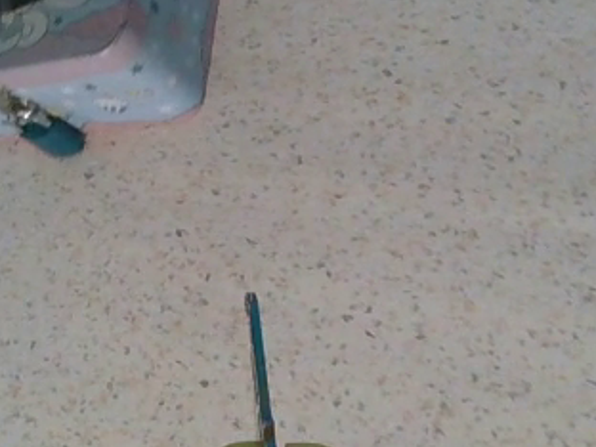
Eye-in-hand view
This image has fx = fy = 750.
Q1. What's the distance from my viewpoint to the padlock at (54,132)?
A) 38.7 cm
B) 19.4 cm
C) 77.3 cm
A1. A) 38.7 cm

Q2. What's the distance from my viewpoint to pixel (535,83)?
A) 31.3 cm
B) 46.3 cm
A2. A) 31.3 cm

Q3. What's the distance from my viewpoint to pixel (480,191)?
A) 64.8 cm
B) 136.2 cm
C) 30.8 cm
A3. C) 30.8 cm

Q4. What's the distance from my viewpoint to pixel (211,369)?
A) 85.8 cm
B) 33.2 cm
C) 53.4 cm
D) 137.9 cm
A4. B) 33.2 cm

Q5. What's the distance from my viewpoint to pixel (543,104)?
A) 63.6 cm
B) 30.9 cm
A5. B) 30.9 cm

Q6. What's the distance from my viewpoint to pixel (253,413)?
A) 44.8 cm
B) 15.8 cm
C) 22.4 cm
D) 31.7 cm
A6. D) 31.7 cm

